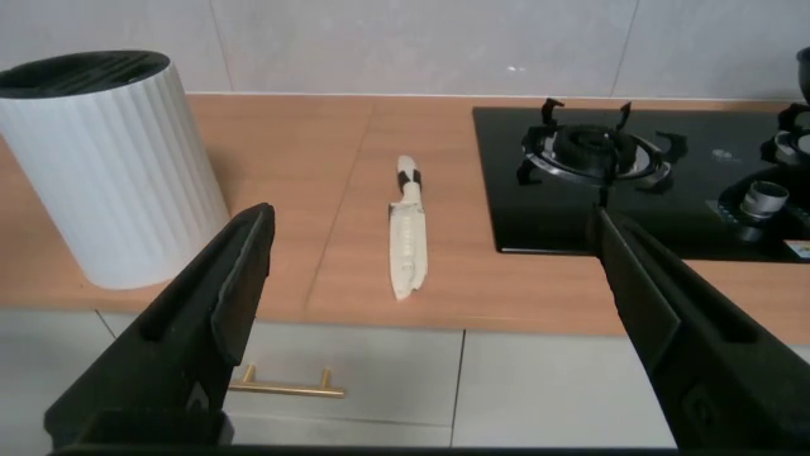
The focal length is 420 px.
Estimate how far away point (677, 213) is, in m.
0.522
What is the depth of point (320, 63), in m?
0.850
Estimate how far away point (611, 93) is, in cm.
85.2
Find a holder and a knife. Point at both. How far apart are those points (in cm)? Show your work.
Holder: at (108, 171), depth ≈ 35.8 cm
Knife: at (408, 228), depth ≈ 48.5 cm
Difference in the image plane ≈ 26.7 cm
Depth difference = 48.5 - 35.8 = 12.7 cm
Total distance = √(difference in the image plane² + depth difference²) = √(26.7² + 12.7²) = 29.6 cm
